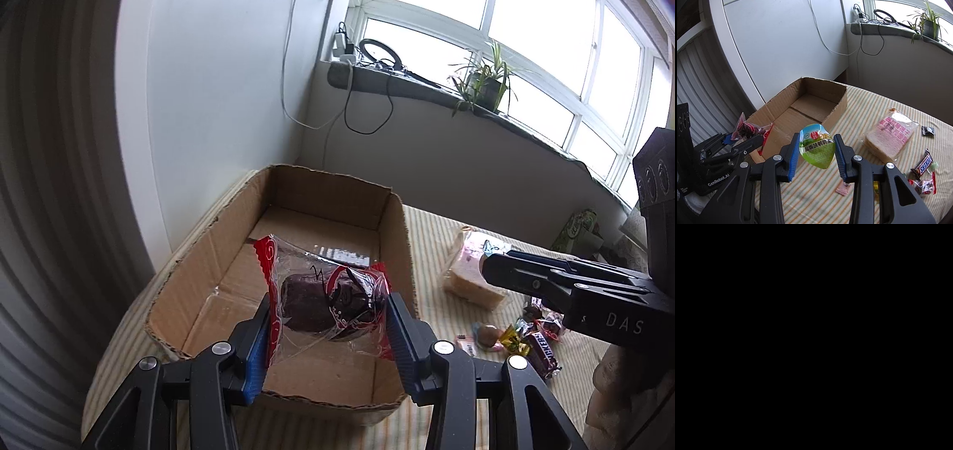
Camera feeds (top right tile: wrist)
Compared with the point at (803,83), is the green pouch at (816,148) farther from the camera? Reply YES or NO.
NO

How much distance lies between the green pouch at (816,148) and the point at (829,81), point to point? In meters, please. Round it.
0.22 meters

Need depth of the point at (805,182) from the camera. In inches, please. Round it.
7 inches

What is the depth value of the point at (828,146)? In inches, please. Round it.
4 inches

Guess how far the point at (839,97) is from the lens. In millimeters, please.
302 millimeters

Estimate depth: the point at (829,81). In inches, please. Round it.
12 inches

